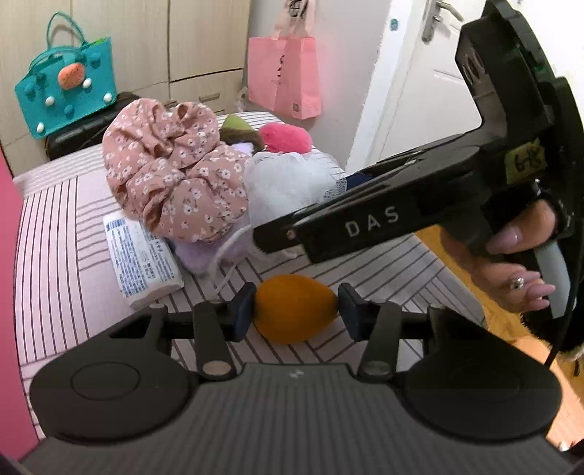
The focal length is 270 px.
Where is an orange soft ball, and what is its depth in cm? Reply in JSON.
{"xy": [295, 307], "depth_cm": 12.8}
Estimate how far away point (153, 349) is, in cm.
6.1
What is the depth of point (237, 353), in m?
0.139
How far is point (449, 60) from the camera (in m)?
0.682
